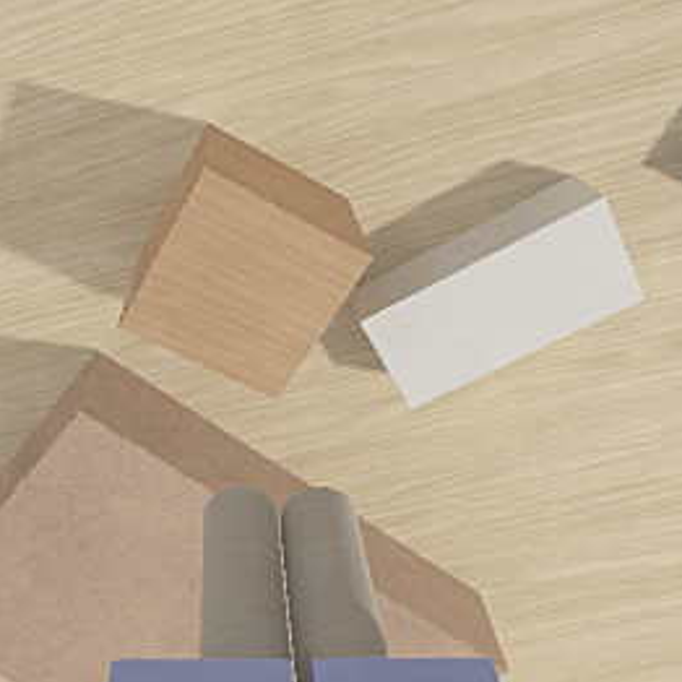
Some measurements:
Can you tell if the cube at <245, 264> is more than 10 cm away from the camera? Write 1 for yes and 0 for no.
1

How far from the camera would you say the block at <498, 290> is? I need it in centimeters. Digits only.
28.2

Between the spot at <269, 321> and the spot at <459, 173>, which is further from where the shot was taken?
spot at <459, 173>

